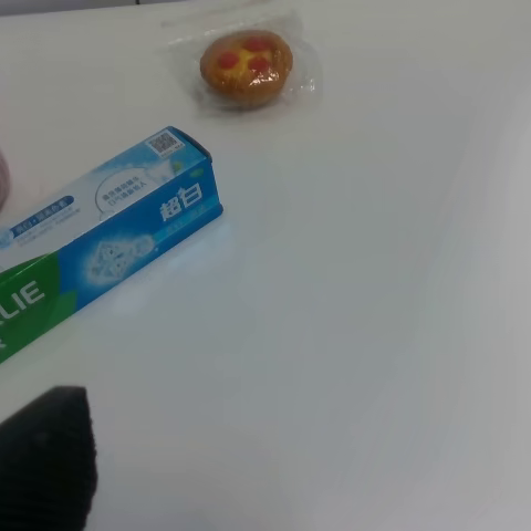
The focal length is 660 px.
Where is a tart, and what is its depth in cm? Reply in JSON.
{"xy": [247, 66], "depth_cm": 51.8}
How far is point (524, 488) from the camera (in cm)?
35.7
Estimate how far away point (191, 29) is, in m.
0.610
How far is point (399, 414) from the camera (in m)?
0.384
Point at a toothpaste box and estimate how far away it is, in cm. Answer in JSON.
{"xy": [85, 237], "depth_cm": 40.0}
